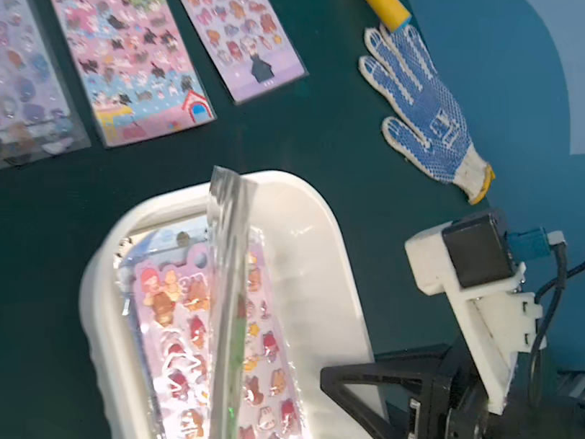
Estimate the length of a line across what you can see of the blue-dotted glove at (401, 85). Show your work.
True size: about 19.0 cm
Edges: (370, 29), (456, 184)
Size in the image = sqrt((456 - 370)^2 + (184 - 29)^2) = 177 px
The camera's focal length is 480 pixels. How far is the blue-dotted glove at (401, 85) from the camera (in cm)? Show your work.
Distance from the camera = focal length * true size / size in the image = 480 * 19.0 / 177 = 51.5 cm
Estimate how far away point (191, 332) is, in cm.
29.2
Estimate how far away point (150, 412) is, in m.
0.26
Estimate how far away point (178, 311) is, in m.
0.29
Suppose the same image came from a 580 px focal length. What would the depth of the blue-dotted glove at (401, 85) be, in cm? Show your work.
Distance from the camera = focal length * true size / size in the image = 580 * 19.0 / 177 = 62.3 cm
